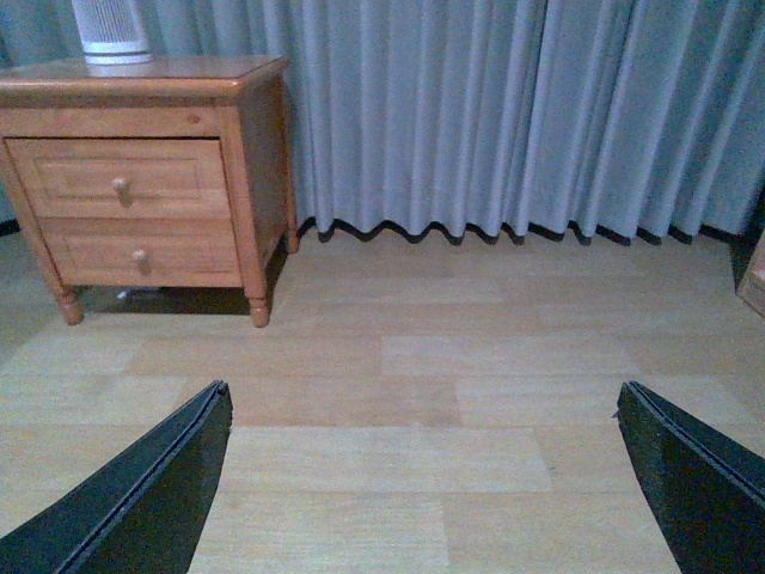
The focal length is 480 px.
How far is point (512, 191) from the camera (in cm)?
133.4
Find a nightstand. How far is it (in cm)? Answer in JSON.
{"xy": [147, 176], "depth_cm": 86.1}
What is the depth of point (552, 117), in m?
1.21
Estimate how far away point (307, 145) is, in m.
1.28
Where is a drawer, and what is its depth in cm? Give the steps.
Pixel: (73, 178)
Opposite edges: (20, 178), (223, 179)
Size in pixels = √((223 − 20)² + (179 − 178)²) = 203 px
True size ≈ 37.1 cm
Distance = focal length × true size / size in pixels = 480 × 37.1 / 203 = 87.7 cm
